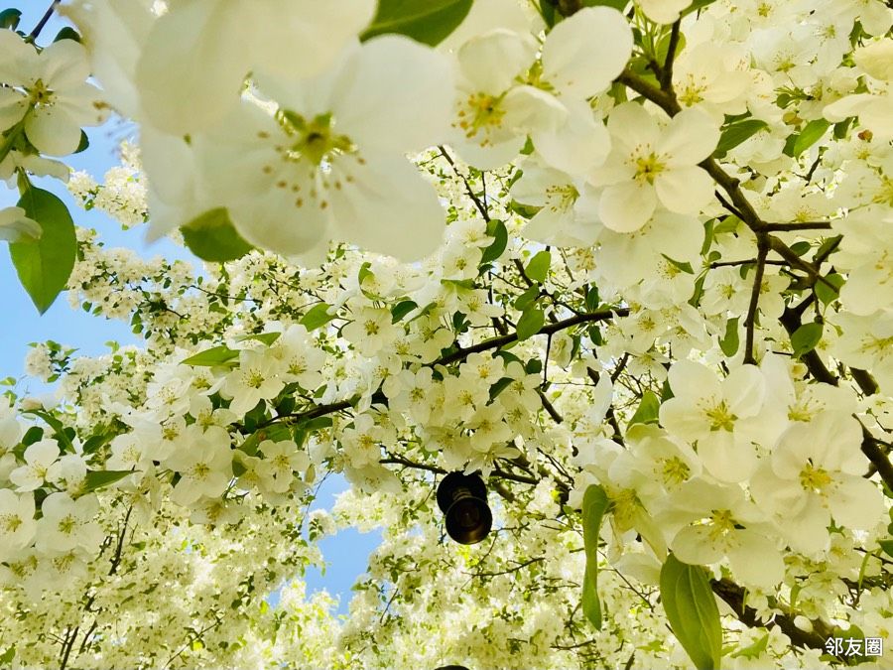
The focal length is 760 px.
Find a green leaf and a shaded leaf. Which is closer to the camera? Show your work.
Green leaf: at (591, 549), depth ≈ 25.6 cm
Shaded leaf: at (47, 249), depth ≈ 28.2 cm
Compare the depths: 25.6 < 28.2
Closer to the camera: green leaf
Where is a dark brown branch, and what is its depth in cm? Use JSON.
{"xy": [542, 331], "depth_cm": 57.4}
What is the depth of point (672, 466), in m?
0.290
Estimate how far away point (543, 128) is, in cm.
20.4
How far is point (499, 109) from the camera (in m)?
0.200
